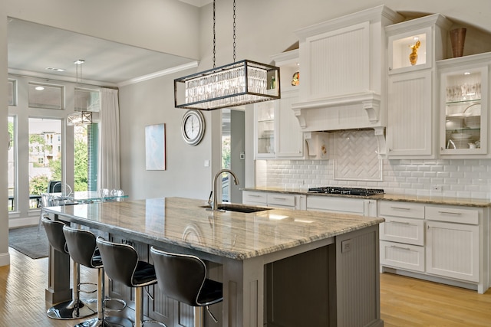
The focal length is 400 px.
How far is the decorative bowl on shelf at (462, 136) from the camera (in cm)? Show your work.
Opposite edges: (450, 136), (471, 136)
Real size ≈ 22.4 cm
Size in pixels = 471 − 450 = 21 px
Depth = focal length × real size ÷ size in pixels = 400 × 22.4 ÷ 21 = 426.7 cm
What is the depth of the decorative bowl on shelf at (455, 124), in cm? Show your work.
Opposite edges: (445, 122), (464, 122)
Real size ≈ 19.7 cm
Size in pixels = 464 − 445 = 19 px
Depth = focal length × real size ÷ size in pixels = 400 × 19.7 ÷ 19 = 414.7 cm
